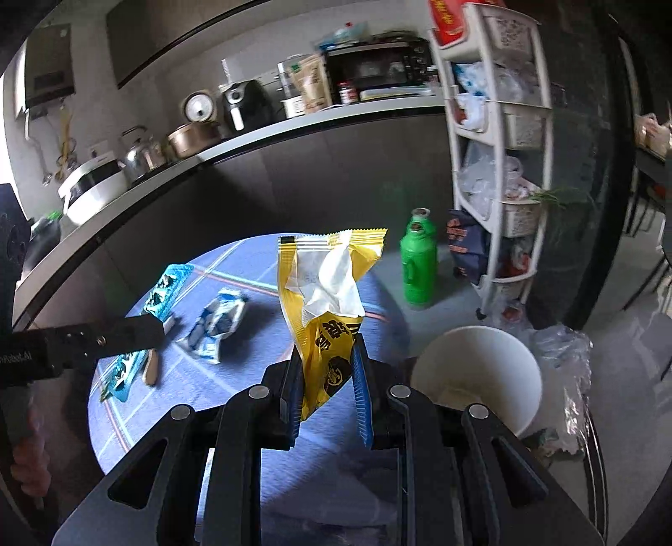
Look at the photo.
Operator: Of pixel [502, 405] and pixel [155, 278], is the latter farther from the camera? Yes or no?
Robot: Yes.
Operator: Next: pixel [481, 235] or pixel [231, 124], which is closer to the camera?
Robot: pixel [481, 235]
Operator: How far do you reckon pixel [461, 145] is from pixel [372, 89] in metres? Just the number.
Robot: 0.513
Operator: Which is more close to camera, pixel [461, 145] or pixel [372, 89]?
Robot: pixel [461, 145]
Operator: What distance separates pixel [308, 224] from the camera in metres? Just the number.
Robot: 1.229
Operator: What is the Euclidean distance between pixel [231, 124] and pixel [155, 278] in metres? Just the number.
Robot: 0.863
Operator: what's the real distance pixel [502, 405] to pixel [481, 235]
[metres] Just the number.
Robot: 0.623
